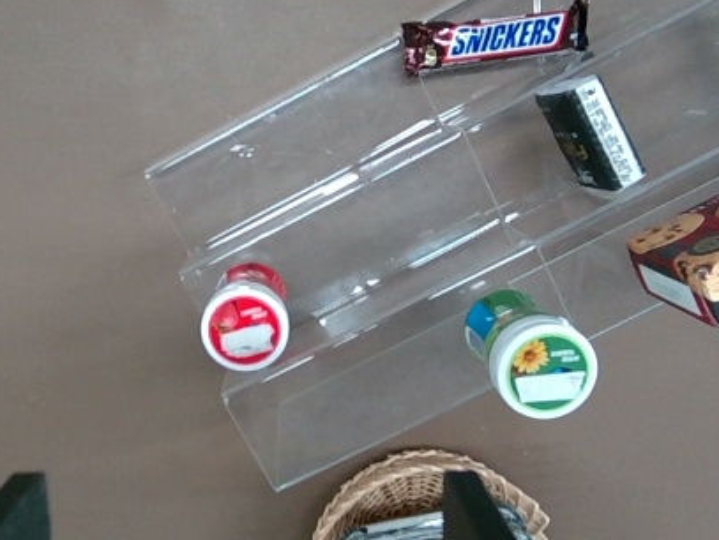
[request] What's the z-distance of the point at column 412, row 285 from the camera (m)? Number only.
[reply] 0.580
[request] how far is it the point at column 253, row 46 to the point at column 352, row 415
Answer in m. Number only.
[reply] 0.291
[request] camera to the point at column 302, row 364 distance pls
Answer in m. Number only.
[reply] 0.528
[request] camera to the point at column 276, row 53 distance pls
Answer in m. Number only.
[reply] 0.538
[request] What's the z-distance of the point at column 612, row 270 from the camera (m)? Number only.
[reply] 0.500
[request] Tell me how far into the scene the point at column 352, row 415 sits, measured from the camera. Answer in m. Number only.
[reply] 0.506
